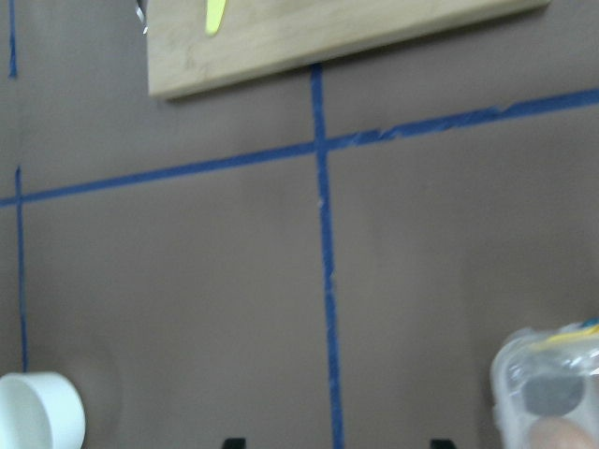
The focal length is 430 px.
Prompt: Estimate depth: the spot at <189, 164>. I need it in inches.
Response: 16.1

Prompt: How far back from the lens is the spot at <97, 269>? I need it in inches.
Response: 18.3

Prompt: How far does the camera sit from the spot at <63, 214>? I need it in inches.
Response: 19.2

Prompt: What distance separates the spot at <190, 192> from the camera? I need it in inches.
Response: 16.1

